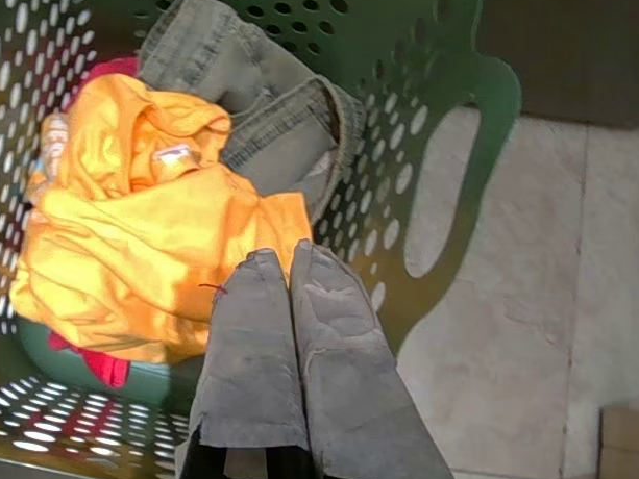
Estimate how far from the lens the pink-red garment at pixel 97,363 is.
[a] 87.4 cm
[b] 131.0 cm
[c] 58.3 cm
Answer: [c]
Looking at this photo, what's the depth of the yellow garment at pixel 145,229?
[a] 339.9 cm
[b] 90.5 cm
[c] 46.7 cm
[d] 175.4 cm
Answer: [c]
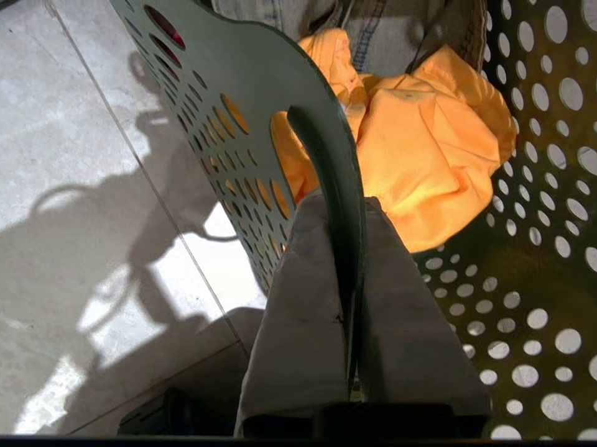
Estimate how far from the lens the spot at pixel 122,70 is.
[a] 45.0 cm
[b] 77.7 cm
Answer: [a]
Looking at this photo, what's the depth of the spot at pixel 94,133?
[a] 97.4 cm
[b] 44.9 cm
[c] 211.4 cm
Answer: [b]
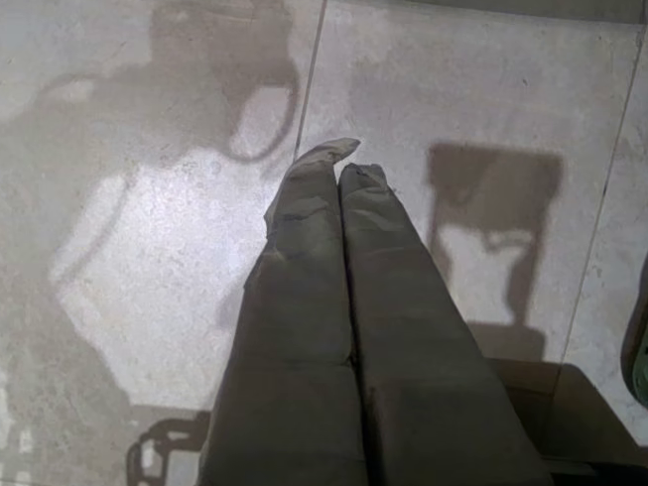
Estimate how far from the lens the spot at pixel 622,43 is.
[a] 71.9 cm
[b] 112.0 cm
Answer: [a]
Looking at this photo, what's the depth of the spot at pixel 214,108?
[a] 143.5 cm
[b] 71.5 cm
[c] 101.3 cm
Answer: [b]
